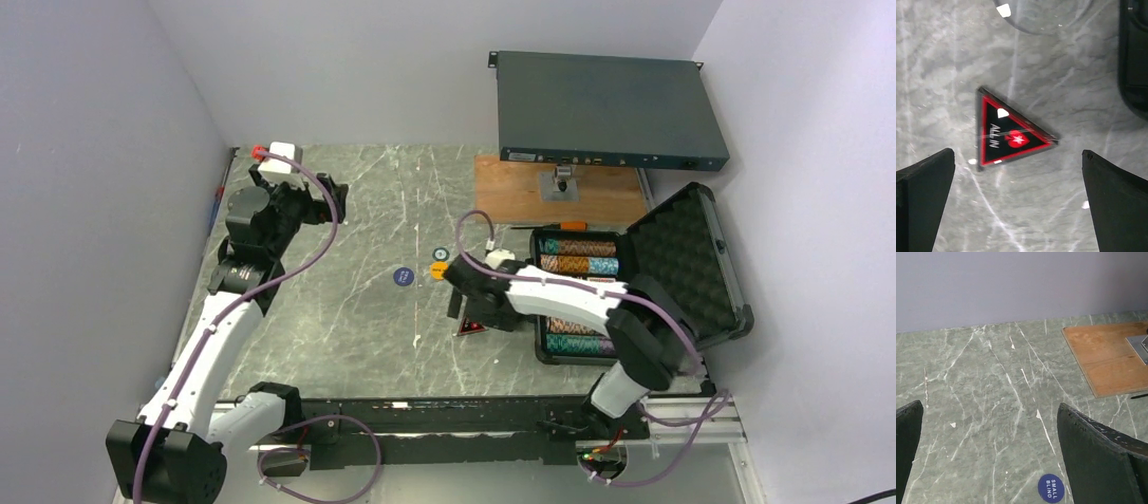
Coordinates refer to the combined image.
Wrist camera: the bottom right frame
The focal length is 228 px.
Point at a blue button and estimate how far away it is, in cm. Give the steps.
Position in the image: (1051, 487)
Edge pixels: (1038, 488), (1064, 488)
Apparent span = 1064 - 1038 = 26 px
Real span ~ 4.8 cm
Distance from the camera = focal length * real span / apparent span = 228 * 4.8 / 26 = 42.1 cm
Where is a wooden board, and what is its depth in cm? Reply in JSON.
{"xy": [1113, 357], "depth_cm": 58.6}
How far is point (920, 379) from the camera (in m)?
0.500
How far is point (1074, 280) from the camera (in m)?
0.574
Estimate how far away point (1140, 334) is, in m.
0.651
